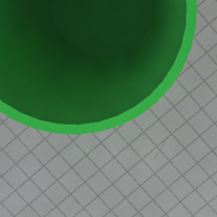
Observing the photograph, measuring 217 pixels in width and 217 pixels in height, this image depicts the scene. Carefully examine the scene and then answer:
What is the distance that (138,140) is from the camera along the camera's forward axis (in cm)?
29.1

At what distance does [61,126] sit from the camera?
19.2 centimetres

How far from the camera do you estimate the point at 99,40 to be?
0.922 feet

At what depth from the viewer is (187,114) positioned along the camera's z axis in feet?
0.942

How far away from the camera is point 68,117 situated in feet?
0.649
